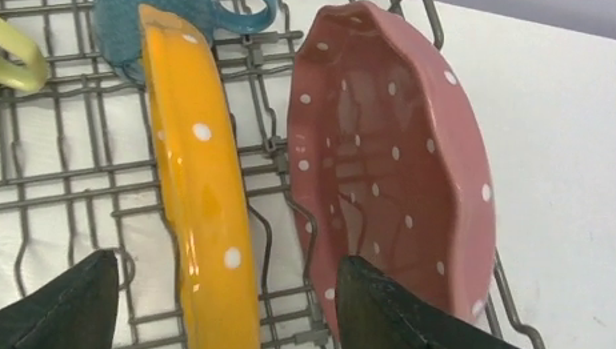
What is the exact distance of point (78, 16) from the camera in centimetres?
39.8

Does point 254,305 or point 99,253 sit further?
point 254,305

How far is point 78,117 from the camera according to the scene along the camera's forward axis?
38.0 centimetres

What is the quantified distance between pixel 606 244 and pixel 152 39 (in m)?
0.391

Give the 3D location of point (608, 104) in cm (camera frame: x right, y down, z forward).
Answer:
(24.3, -5.7, 50.4)

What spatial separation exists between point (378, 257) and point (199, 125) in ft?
0.547

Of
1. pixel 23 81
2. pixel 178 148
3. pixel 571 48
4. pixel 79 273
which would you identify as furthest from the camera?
pixel 571 48

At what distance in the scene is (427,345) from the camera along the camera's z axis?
0.087m

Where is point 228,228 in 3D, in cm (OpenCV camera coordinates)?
(-2.7, 1.8, 19.5)

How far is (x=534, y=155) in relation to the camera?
1.543ft

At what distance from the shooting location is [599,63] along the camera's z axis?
0.515 m

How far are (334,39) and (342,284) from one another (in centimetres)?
20.6

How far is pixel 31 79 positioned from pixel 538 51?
395 millimetres

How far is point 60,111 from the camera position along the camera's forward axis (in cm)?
37.8

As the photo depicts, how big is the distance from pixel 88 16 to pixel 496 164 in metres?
0.321

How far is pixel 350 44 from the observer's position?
31.1 centimetres

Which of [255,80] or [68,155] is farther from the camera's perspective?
[255,80]

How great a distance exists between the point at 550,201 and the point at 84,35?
0.366 m

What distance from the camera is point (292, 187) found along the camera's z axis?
398mm

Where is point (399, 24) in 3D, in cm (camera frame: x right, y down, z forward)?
(3.7, -6.2, 24.8)

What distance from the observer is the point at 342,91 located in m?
0.341

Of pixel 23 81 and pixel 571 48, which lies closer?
pixel 23 81

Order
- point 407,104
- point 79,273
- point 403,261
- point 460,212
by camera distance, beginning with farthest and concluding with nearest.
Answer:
1. point 403,261
2. point 407,104
3. point 460,212
4. point 79,273
